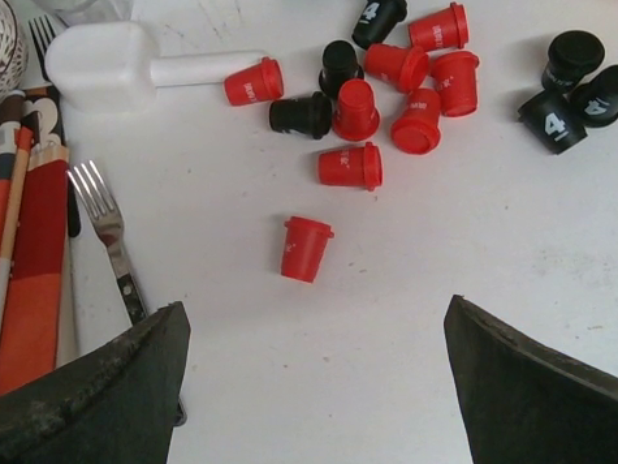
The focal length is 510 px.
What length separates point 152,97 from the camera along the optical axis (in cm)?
43.0

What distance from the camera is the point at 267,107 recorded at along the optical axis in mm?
420

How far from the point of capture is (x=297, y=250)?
0.356 metres

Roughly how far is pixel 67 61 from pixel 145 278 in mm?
188

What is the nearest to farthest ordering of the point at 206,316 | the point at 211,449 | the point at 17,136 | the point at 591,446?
the point at 591,446 → the point at 211,449 → the point at 206,316 → the point at 17,136

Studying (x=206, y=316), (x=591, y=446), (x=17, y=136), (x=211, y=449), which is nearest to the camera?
(x=591, y=446)

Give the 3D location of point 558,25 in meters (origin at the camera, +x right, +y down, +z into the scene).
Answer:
(0.202, -0.167, 0.419)

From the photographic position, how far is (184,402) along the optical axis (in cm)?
35.5

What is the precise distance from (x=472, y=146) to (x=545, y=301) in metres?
0.125

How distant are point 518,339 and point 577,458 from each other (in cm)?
3.1

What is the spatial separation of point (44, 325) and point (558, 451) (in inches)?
14.08

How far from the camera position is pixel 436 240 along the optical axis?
37.6 centimetres

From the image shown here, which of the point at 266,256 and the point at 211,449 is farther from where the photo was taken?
the point at 266,256

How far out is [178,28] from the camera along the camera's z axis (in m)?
0.453

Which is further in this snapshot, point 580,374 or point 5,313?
point 5,313

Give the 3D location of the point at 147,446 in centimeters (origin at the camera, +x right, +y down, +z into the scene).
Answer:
(-3.4, 4.5, 10.6)

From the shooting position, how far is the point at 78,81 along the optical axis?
0.399 metres

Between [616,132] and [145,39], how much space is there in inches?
14.81

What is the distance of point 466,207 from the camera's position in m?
0.381

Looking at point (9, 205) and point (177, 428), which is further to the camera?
point (9, 205)

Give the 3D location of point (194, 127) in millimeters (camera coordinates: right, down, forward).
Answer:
(-96, -88, 421)

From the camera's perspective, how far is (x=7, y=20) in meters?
0.416

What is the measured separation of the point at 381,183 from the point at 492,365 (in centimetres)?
28.5
